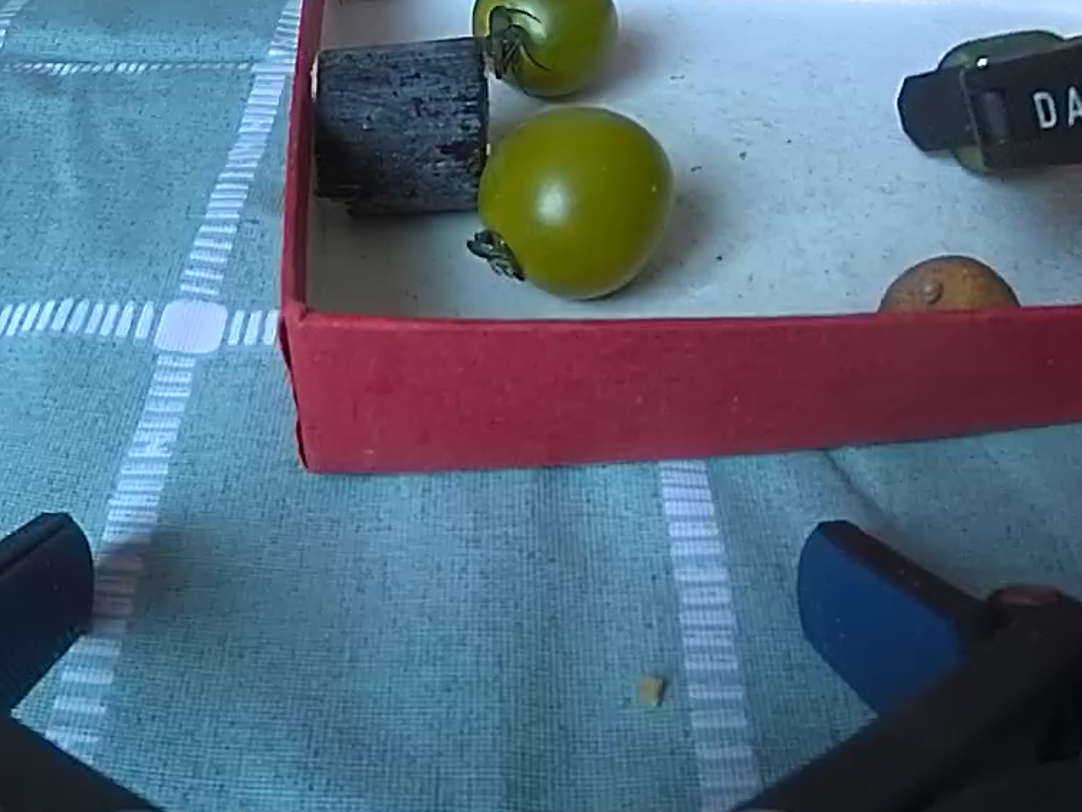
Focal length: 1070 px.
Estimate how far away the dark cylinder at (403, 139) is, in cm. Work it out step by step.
True size ≈ 3.4 cm
Endpoints: (397, 43), (409, 218)
Size in pixels = √((409 − 397)² + (218 − 43)²) = 175 px
Distance from the camera = focal length × true size ÷ size in pixels = 1070 × 3.4 ÷ 175 = 20.8 cm
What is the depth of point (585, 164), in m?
0.18
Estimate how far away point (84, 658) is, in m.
0.14
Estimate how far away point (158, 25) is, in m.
0.30
